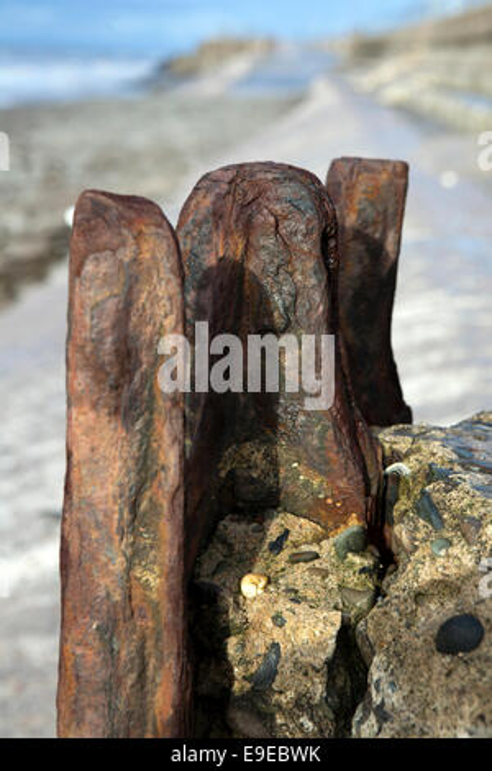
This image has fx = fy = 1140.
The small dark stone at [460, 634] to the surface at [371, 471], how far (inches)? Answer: 5.4 inches
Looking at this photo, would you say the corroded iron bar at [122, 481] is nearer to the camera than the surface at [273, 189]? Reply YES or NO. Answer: YES
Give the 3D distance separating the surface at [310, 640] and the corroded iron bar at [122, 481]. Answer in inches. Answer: 5.6 inches
